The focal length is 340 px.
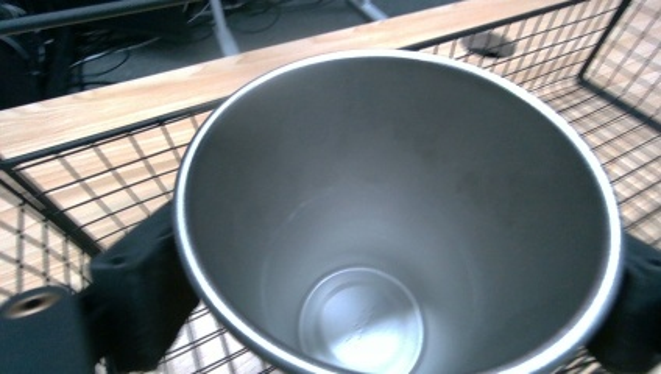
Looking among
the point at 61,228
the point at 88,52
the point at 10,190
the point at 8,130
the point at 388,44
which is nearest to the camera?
the point at 10,190

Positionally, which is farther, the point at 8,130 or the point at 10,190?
the point at 8,130

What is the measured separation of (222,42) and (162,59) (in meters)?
0.26

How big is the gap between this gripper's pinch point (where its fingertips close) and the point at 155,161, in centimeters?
17.1

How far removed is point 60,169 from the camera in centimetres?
22.2

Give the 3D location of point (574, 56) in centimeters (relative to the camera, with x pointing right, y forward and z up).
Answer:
(22.0, 30.3, 11.8)

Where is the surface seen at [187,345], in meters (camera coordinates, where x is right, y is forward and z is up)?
(-0.065, 0.152, -0.071)

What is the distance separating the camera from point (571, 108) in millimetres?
257

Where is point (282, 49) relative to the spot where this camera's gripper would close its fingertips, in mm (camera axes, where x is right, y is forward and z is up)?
(-54, 199, 135)

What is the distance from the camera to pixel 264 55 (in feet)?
1.00

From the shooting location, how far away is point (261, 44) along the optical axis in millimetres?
1506

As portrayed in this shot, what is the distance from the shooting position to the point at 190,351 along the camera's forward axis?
0.15 metres

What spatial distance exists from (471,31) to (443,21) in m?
0.18

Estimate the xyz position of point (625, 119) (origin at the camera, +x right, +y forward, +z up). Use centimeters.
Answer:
(21.8, 24.8, 5.1)

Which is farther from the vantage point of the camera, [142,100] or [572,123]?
[142,100]

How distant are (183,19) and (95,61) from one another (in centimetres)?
47.8

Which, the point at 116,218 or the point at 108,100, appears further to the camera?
the point at 108,100

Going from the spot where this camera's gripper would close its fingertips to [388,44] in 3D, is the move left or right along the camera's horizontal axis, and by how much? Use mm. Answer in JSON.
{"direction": "right", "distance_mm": 45}

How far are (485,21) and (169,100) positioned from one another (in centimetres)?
31.5

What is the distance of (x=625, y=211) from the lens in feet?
0.64

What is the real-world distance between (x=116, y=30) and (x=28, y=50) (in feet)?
1.21

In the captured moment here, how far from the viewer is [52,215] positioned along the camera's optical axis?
0.14 meters

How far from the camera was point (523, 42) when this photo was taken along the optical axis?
0.32 metres

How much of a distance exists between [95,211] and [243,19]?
5.585ft

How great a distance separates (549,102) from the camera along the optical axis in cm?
26.2

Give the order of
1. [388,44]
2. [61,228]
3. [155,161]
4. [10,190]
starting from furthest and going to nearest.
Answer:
1. [388,44]
2. [155,161]
3. [61,228]
4. [10,190]
